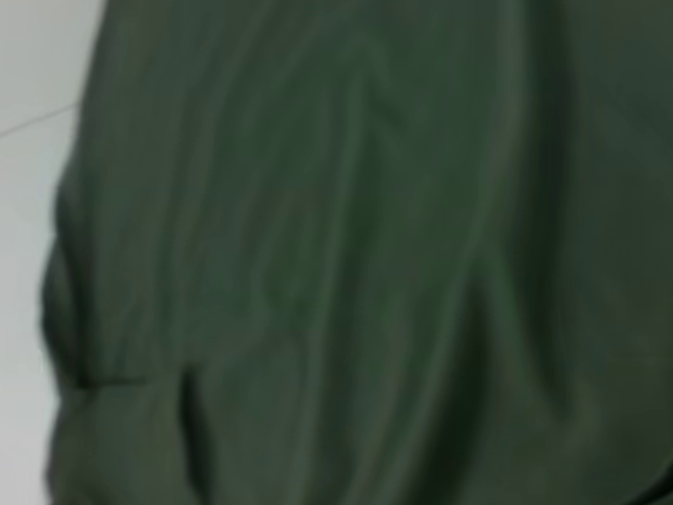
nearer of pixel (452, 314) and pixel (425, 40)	pixel (452, 314)
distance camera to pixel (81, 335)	551 mm
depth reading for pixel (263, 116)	494 mm
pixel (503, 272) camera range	351 mm
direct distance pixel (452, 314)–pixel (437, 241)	35 mm
